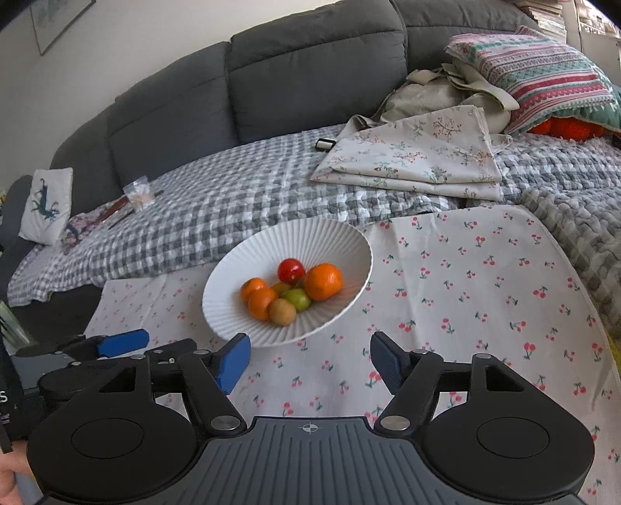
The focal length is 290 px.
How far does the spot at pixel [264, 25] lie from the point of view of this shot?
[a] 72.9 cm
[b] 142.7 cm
[a]
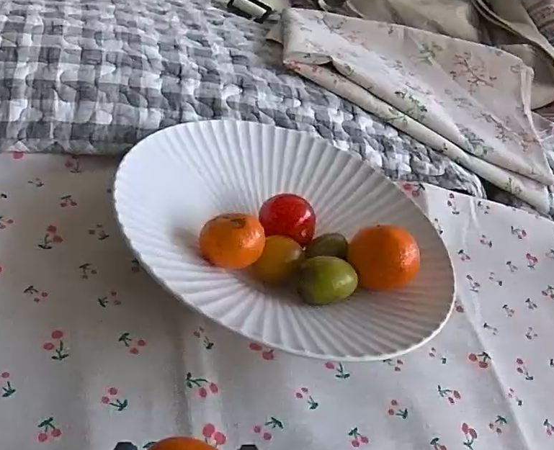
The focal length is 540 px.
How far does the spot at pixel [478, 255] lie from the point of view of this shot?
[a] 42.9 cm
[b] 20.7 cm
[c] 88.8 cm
[a]
